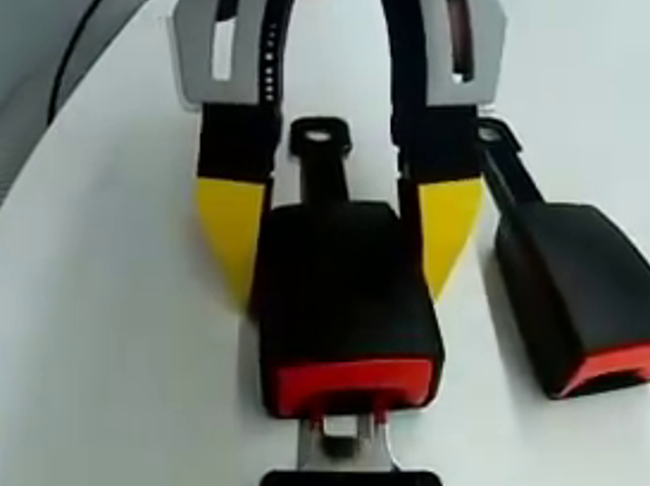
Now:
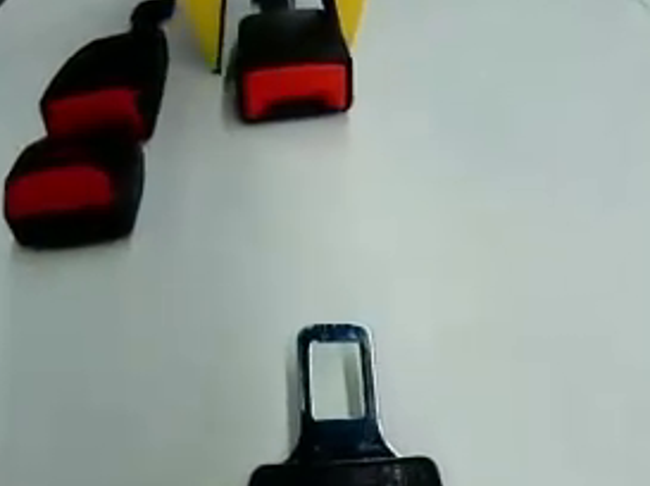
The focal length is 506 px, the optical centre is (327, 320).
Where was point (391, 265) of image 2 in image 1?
out of view
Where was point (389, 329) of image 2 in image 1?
out of view
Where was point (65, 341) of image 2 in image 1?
out of view
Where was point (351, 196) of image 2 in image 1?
out of view
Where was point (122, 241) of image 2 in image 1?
out of view
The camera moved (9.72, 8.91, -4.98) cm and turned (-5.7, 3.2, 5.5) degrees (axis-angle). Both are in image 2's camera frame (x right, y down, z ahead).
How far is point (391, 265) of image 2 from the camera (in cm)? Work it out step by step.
Same point in image 1: out of view, so can't triangulate
Depth by eye ≈ 17.6 cm
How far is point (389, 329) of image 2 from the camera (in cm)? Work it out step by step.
Same point in image 1: out of view, so can't triangulate
Depth by eye ≈ 16.3 cm
